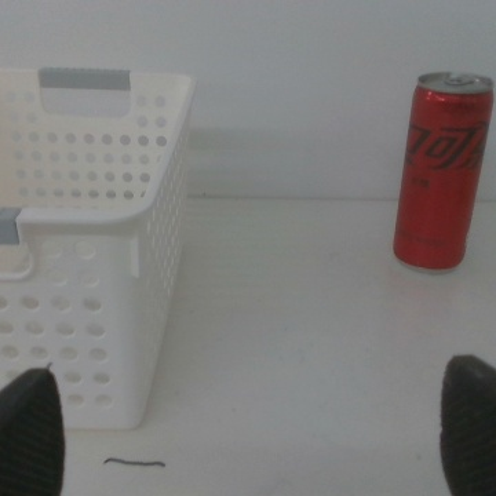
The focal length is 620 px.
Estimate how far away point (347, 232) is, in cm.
56.6
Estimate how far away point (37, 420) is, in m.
0.102
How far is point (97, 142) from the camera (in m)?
0.520
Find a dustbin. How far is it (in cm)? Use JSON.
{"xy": [135, 262], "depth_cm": 28.6}
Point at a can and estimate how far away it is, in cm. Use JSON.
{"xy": [445, 171], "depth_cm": 45.5}
